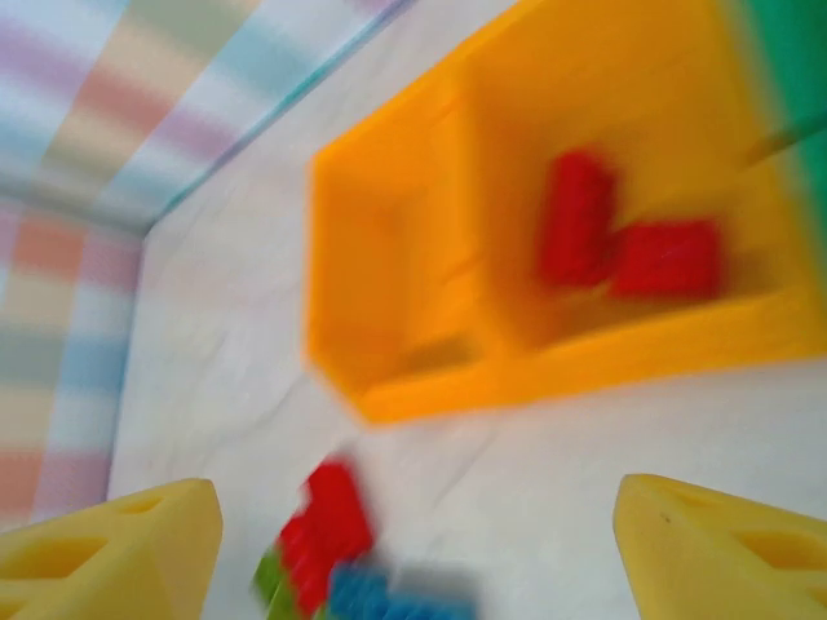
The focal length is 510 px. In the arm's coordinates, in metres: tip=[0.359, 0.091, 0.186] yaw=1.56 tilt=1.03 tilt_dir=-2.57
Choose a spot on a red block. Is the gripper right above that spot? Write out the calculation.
Red block: pixel (667, 258)
Going straight down, the gripper lands at: (694, 492)
Error right in the picture: about 0.013 m (measured in the arm's xy plane; from this camera angle, the point appears left of the landing spot)
Error up in the picture: about 0.096 m
Picture right, in the arm's axes = (cos(yaw), sin(yaw)) = (cos(1.56), sin(1.56)) = (0.011, 1.000)
Picture up, in the arm's axes = (-sin(yaw), cos(yaw)) = (-1.000, 0.011)
Move = error right * picture right + error up * picture up = 0.013 * (0.011, 1.000) + 0.096 * (-1.000, 0.011) = (-0.096, 0.014) m
New position = tip + move = (0.359, 0.091) + (-0.096, 0.014) = (0.263, 0.105) m
Length of the move = sqrt((-0.096)^2 + 0.014^2) = 0.097 m
Lined up (within 0.02 m)? 0.097 >= 0.02, so no
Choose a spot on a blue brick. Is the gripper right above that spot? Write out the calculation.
Blue brick: pixel (354, 584)
Going straight down, the gripper lands at: (694, 492)
Error right in the picture: about -0.197 m
Error up in the picture: about -0.053 m
Picture right, in the arm's axes = (cos(yaw), sin(yaw)) = (cos(1.56), sin(1.56)) = (0.011, 1.000)
Picture up, in the arm's axes = (-sin(yaw), cos(yaw)) = (-1.000, 0.011)
Move = error right * picture right + error up * picture up = -0.197 * (0.011, 1.000) + (-0.053) * (-1.000, 0.011) = (0.051, -0.198) m
New position = tip + move = (0.359, 0.091) + (0.051, -0.198) = (0.410, -0.107) m
Length of the move = sqrt(0.051^2 + (-0.198)^2) = 0.204 m
Lined up (within 0.02 m)? 0.204 >= 0.02, so no
